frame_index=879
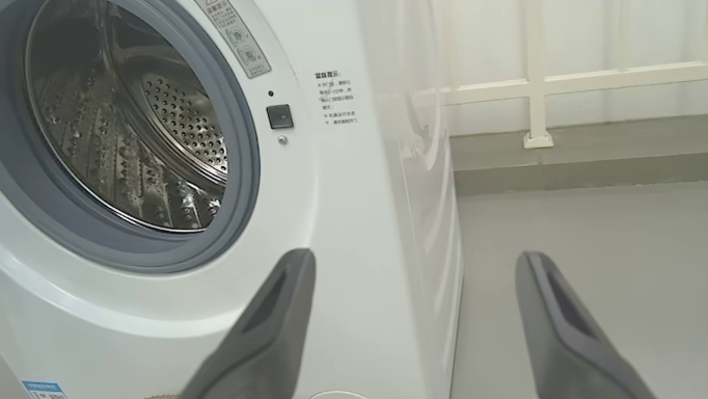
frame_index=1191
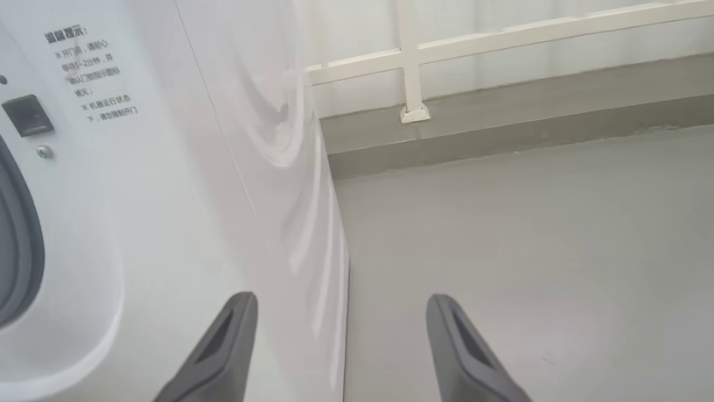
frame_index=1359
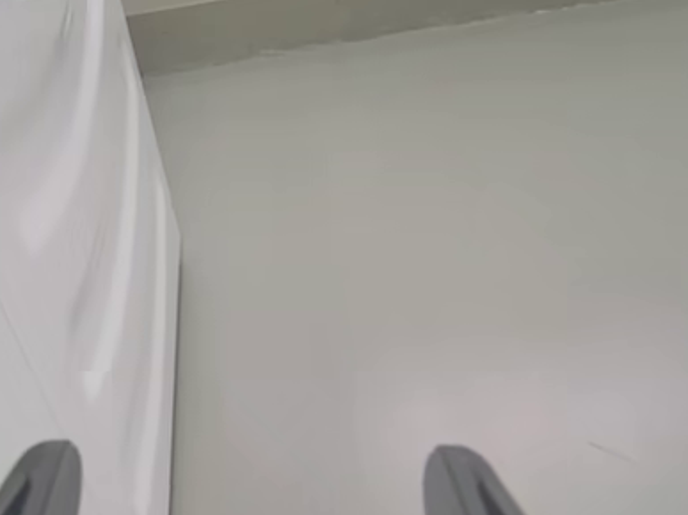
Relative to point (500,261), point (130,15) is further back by 32 centimeters.
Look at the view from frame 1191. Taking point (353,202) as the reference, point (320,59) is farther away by 17 centimeters.
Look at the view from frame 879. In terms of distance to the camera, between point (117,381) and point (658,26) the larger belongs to point (658,26).
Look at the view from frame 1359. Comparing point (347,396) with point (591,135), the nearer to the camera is point (347,396).
